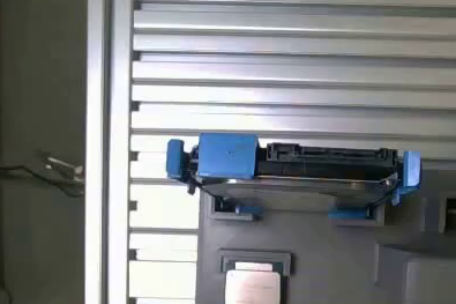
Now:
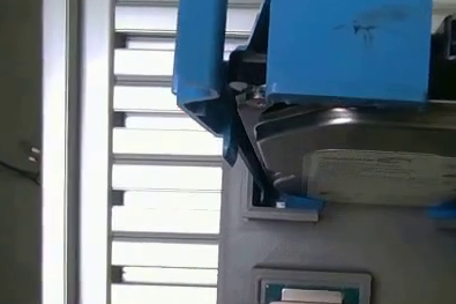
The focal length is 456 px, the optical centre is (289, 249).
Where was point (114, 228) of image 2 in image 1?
[131, 225]
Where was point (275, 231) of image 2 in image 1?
[232, 227]
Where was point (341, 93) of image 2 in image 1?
[223, 175]
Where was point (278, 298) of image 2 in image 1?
[233, 268]
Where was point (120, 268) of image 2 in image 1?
[134, 251]
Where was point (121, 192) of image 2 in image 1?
[136, 202]
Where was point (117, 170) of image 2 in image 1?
[133, 188]
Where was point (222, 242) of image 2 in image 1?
[199, 234]
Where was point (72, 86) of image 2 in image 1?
[104, 134]
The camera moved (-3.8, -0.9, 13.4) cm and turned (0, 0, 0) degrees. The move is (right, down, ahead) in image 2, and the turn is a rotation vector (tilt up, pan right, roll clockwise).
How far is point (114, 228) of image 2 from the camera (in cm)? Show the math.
Match in image 1: (131, 225)
Lens distortion: small
Corrected for the turn = (131, 225) rotated by (0, 0, 0) degrees = (131, 225)
Parallax in x = 131 − 114 = 17 px
Pixels from centre = 131 − 289 = -158 px
Depth = (focal length × move right − pixels from centre × move ahead) / parallax = (456 × (-3.8) − (-158) × 13.4) / 17 = (-1732.8 − (-2117.2)) / 17 = 384.4 / 17 = 22.6 cm
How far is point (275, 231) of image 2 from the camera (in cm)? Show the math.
Match in image 1: (232, 227)
Lens distortion: small
Corrected for the turn = (232, 227) rotated by (0, 0, 0) degrees = (232, 227)
Parallax in x = 232 − 275 = -43 px
Pixels from centre = 232 − 289 = -57 px
Depth = (focal length × move right − pixels from centre × move ahead) / parallax = (456 × (-3.8) − (-57) × 13.4) / (-43) = (-1732.8 − (-763.8)) / (-43) = -969 / (-43) = 22.5 cm
